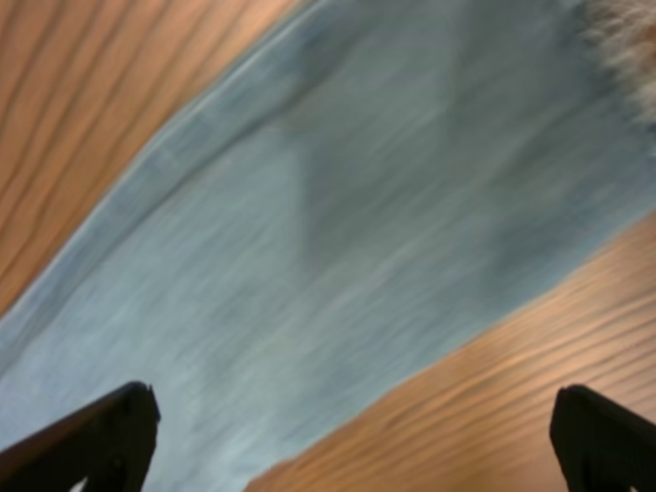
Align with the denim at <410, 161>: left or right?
Right, no doubt.

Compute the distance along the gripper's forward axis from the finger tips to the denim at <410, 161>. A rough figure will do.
0.11 meters more.

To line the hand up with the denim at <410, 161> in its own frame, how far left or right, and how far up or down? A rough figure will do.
You'd move 0.02 meters to the right and 0.03 meters up.

